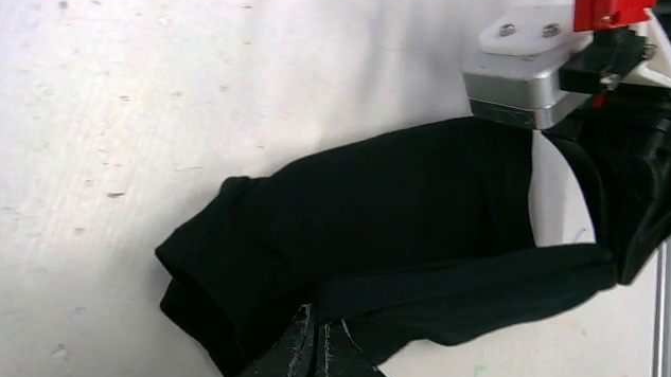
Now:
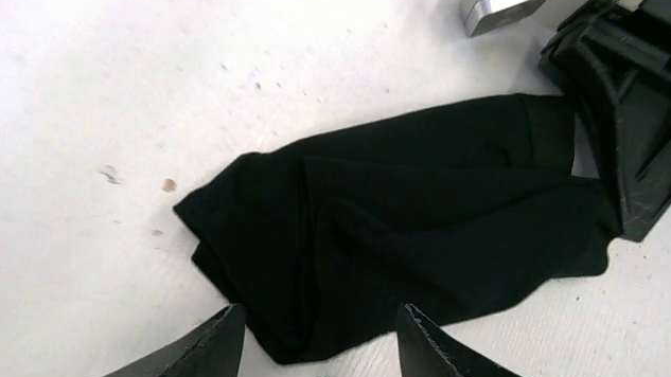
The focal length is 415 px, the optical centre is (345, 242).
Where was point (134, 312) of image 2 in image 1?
out of view
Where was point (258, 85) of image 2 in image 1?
[63, 3]
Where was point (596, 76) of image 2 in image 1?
moved
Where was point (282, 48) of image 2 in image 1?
out of view
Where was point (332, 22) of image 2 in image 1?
out of view
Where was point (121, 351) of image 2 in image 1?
out of view
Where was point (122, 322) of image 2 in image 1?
out of view
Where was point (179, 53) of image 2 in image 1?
out of view
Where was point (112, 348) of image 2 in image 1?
out of view
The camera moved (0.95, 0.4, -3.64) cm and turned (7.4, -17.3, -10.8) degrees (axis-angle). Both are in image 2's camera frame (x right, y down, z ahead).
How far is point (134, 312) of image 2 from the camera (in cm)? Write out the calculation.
Same point in image 1: out of view, so can't triangulate
Estimated depth ≈ 19.2 cm
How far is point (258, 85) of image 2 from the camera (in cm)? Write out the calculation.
Same point in image 1: (63, 3)
Lens distortion: small
Corrected for the turn = (63, 3) rotated by (-7.4, 17.3, 10.8) degrees = (264, 64)
Disparity in y = 64 - 85 = -21 px
Pixels from centre = 64 - 242 = -178 px
Depth = (focal length * move down - pixels from centre * move ahead) / disparity = (415 * 0.4 - (-178) * (-3.64)) / (-21) = (166 - 647.92) / (-21) = -481.92 / (-21) = 22.9 cm
